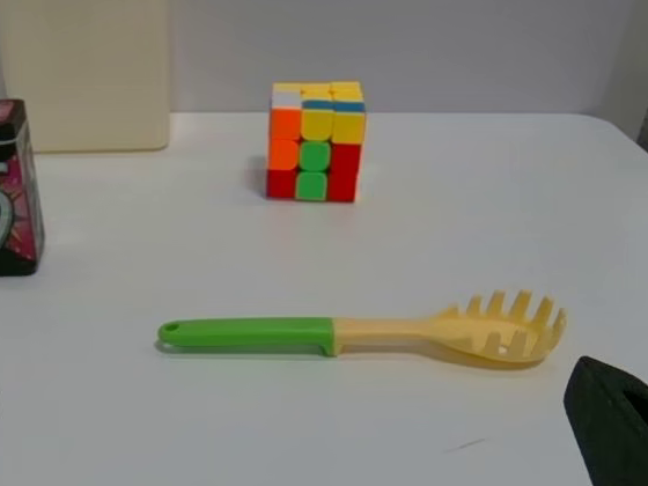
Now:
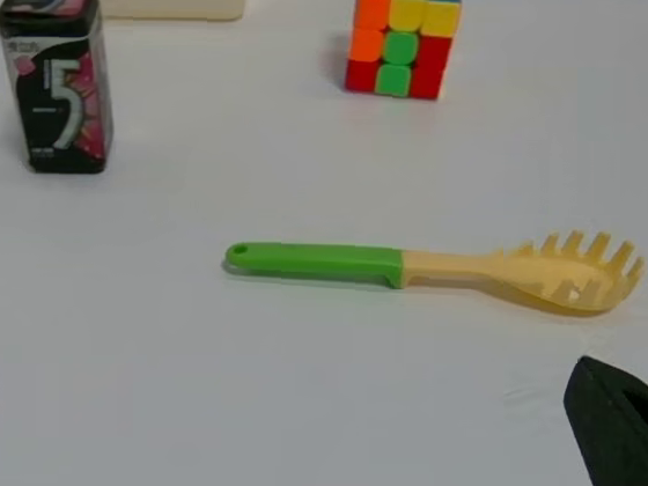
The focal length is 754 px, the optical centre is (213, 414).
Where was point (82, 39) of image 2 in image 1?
[10, 143]
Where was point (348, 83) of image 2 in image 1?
[270, 192]
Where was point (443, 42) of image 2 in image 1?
[353, 148]
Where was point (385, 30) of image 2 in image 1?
[299, 141]
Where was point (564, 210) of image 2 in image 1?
[483, 282]
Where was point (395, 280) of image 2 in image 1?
[328, 348]
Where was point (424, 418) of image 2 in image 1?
[369, 469]
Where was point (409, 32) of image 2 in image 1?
[321, 142]
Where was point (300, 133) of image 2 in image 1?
[226, 233]
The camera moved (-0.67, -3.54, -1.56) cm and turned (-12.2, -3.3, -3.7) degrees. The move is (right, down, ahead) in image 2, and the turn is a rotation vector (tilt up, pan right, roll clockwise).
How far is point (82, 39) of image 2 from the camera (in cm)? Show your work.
Match in image 1: (10, 143)
Lens distortion: small
Corrected for the turn = (10, 143) rotated by (12.2, 3.3, 3.7) degrees = (61, -64)
Shift in y = -64 − 39 = -103 px
Pixels from centre = -64 − 414 = -478 px
Depth = (focal length × move down − pixels from centre × move ahead) ÷ shift = (754 × (-3.54) − (-478) × (-1.56)) ÷ (-103) = (-2669.16 − 745.68) ÷ (-103) = -3414.84 ÷ (-103) = 33.2 cm
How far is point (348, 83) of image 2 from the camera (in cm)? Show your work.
Match in image 1: (270, 192)
Lens distortion: small
Corrected for the turn = (270, 192) rotated by (12.2, 3.3, 3.7) degrees = (343, 7)
Shift in y = 7 − 83 = -76 px
Pixels from centre = 7 − 414 = -407 px
Depth = (focal length × move down − pixels from centre × move ahead) ÷ shift = (754 × (-3.54) − (-407) × (-1.56)) ÷ (-76) = (-2669.16 − 634.92) ÷ (-76) = -3304.08 ÷ (-76) = 43.5 cm
